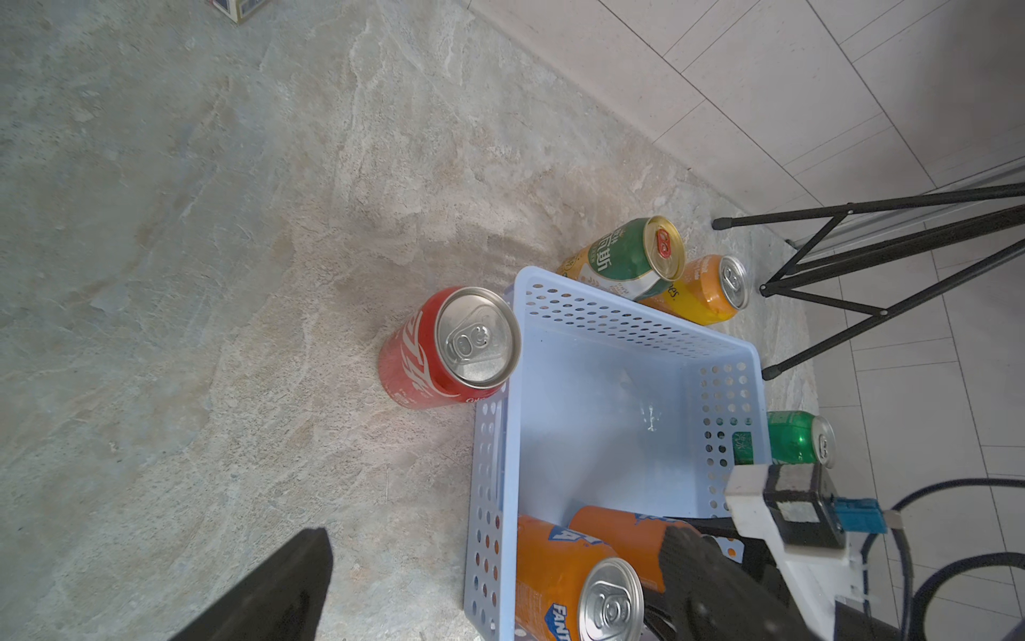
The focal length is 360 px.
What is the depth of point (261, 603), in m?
0.067
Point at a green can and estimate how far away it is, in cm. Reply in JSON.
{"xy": [802, 439], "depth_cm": 38.1}
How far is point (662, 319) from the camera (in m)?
0.339
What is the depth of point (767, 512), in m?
0.214
